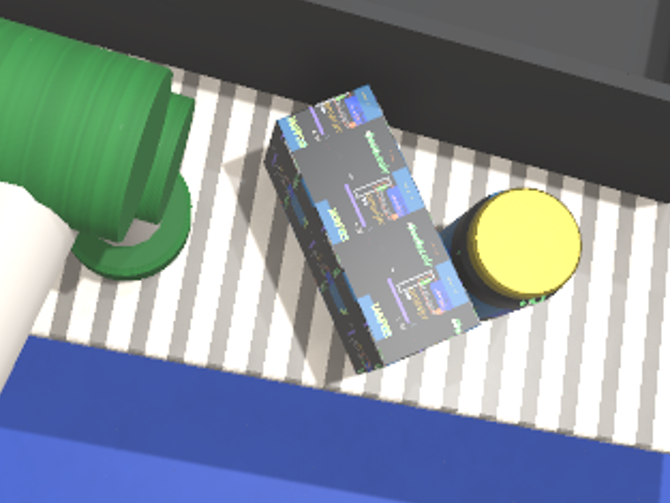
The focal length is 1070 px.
Please tell me the depth of the surface at (x=465, y=129) as seen from the camera.
[A] 1.18m
[B] 0.71m
=> B
How far away from the viewer does the jar located at (x=512, y=249) sit?
[A] 0.32m
[B] 0.17m
[C] 0.09m
[D] 0.61m
=> D
What distance is the box located at (x=367, y=232) from the camera at?
[A] 0.62m
[B] 0.44m
=> A
For the surface at (x=95, y=251) and the surface at (x=589, y=56), which is farther from the camera?
[A] the surface at (x=589, y=56)
[B] the surface at (x=95, y=251)
=> A
